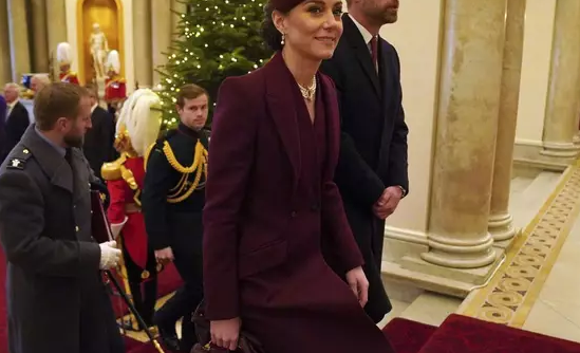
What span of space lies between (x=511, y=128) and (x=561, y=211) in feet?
6.47

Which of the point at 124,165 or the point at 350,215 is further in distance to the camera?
the point at 124,165

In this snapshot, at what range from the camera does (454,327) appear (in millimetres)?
3573

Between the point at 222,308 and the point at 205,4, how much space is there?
12.2ft

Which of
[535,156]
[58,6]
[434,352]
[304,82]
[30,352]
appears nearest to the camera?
[304,82]

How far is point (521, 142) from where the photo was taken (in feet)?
30.4

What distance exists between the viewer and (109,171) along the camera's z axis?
3704 mm

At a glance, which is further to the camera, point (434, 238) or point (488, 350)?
point (434, 238)

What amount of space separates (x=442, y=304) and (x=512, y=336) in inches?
30.8

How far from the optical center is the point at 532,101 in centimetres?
915

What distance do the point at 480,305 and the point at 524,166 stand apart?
18.8 feet

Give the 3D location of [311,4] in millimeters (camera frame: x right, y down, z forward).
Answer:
(55, -443, 1628)

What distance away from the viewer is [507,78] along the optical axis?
16.2ft

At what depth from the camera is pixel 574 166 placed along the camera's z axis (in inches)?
354

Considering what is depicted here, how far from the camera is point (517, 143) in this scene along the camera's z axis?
366 inches

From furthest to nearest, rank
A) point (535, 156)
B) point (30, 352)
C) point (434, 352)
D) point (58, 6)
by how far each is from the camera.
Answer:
point (58, 6) → point (535, 156) → point (434, 352) → point (30, 352)

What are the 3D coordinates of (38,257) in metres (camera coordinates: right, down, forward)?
(-0.87, 0.28, 2.20)

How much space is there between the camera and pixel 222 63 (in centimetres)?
468

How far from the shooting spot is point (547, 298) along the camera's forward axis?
4.13m

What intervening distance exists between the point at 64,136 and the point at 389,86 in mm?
1247

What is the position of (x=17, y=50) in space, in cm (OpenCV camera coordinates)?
(-582, -270, 1364)

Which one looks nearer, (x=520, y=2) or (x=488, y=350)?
(x=488, y=350)

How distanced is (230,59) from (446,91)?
159 cm
